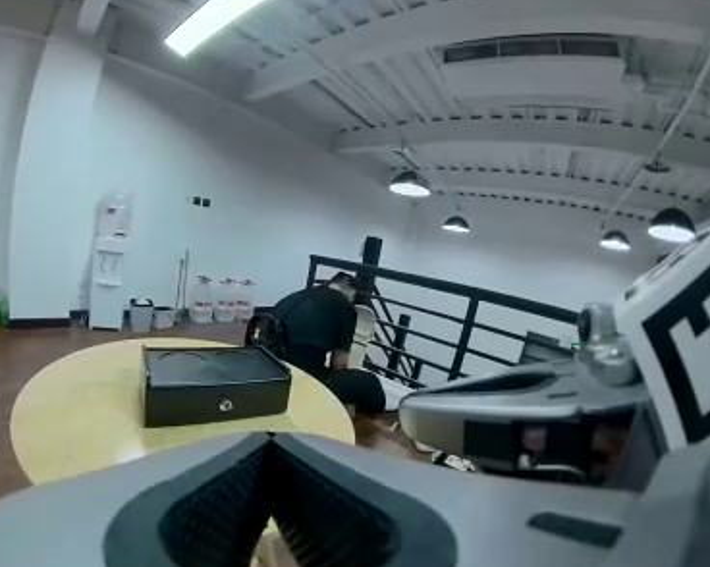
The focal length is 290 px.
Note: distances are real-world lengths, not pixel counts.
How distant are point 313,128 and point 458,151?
92.75 inches

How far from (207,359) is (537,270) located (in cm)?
655.8

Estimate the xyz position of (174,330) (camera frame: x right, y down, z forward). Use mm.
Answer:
(-1737, 474, 2456)

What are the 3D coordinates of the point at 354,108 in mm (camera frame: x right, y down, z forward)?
(85, -2308, 3626)

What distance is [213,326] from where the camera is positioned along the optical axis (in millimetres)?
2894

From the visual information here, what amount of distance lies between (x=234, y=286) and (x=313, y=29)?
2841mm

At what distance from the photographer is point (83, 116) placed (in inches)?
60.97

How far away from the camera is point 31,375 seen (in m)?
1.018

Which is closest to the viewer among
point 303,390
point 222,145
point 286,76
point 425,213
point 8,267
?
point 303,390

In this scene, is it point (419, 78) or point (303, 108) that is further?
point (303, 108)

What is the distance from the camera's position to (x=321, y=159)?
13.896 feet

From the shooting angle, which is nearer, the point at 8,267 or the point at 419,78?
the point at 8,267

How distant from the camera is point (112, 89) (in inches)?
70.65

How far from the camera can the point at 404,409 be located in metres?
0.183

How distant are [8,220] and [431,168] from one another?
248.25 inches

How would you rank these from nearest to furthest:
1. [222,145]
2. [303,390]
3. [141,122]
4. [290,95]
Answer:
[303,390]
[141,122]
[222,145]
[290,95]

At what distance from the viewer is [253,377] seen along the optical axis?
0.450 m

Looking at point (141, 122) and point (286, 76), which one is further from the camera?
point (286, 76)

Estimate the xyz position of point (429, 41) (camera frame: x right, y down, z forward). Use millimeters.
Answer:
(660, -1786, 1897)

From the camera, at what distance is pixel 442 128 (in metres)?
3.676

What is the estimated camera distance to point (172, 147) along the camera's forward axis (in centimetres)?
244.4

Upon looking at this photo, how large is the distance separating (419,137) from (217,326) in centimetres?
352.3

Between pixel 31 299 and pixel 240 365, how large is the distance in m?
2.571
